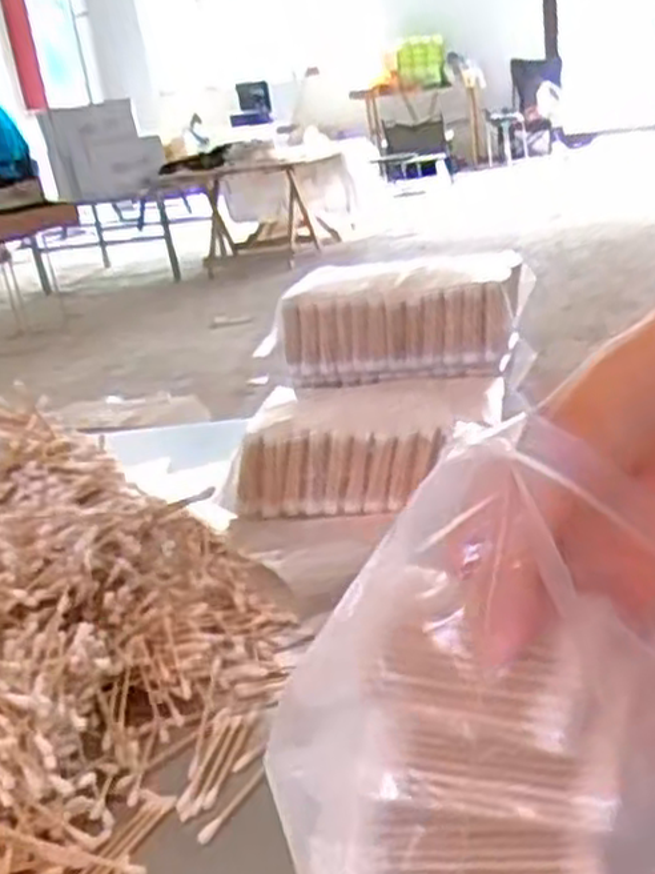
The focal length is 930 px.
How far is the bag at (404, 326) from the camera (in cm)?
85.8
